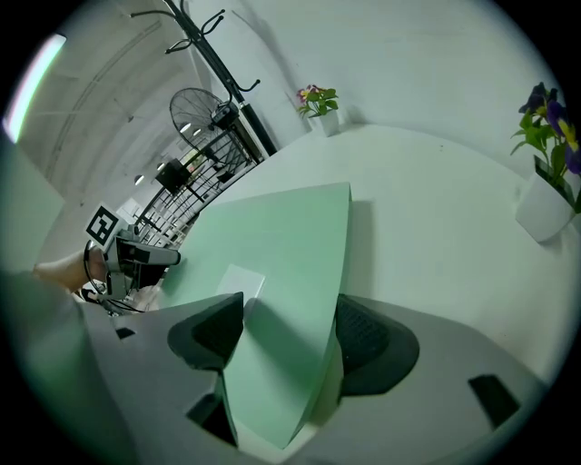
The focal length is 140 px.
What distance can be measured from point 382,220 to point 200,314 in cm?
18.8

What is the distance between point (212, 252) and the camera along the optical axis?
0.468 feet

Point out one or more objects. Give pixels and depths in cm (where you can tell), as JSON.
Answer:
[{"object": "floor fan", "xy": [204, 113]}, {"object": "folder", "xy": [281, 245], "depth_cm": 11.6}]

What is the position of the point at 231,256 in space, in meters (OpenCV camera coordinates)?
(-0.059, 0.028, 0.129)

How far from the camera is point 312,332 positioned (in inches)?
2.92

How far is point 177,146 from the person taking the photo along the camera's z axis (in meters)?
2.612

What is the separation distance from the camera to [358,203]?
0.178 metres

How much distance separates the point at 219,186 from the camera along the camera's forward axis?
305.0 centimetres

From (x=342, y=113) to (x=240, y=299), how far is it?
55.6 cm

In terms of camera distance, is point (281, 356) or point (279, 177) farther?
point (279, 177)

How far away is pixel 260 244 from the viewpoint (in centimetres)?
12.3

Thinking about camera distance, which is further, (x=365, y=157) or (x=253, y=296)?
(x=365, y=157)

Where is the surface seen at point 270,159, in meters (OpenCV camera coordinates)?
(-0.072, -0.247, 0.452)

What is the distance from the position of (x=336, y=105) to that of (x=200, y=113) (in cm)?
400.0

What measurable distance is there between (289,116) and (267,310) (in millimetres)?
884

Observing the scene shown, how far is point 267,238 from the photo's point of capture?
0.124m

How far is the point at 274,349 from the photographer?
0.077 m

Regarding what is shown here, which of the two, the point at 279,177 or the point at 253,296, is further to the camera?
the point at 279,177
